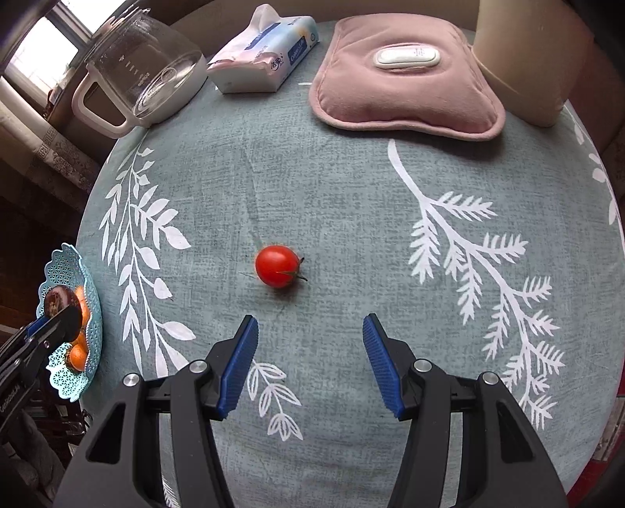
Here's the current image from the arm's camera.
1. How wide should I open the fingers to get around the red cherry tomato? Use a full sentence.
Width-wise, the red cherry tomato comes in at 29 millimetres.
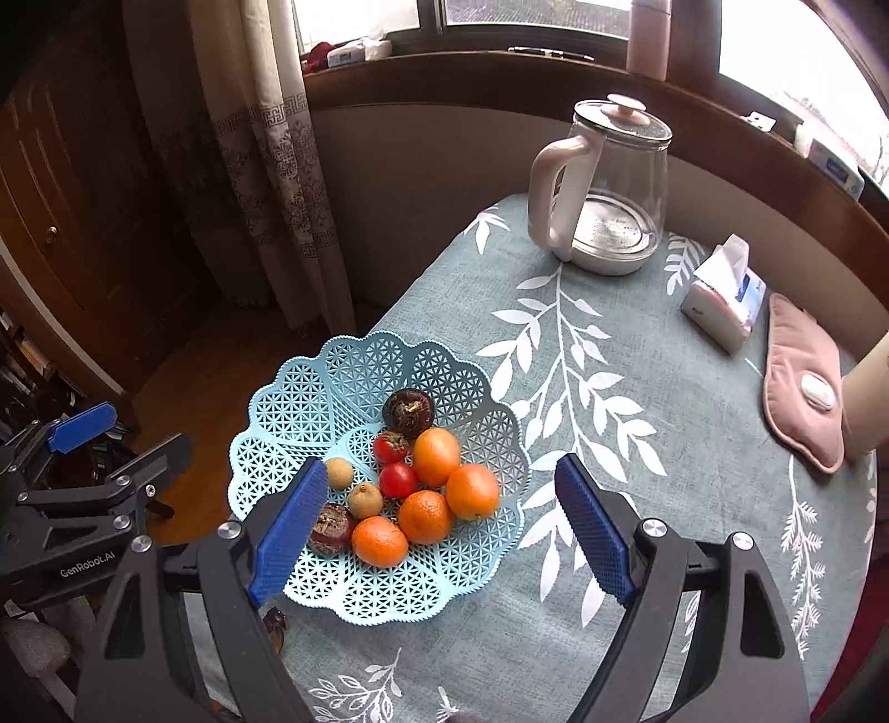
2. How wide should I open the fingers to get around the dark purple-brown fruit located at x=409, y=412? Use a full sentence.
Width-wise, the dark purple-brown fruit located at x=409, y=412 comes in at 42 millimetres.
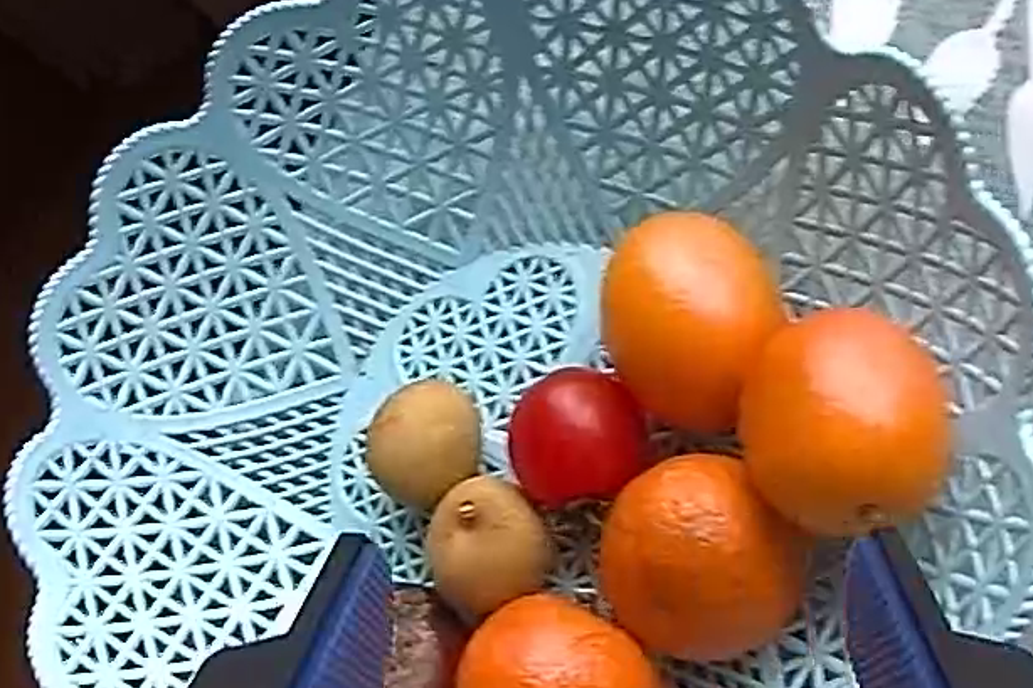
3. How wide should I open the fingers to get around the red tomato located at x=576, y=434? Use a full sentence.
Width-wise, the red tomato located at x=576, y=434 comes in at 27 millimetres.
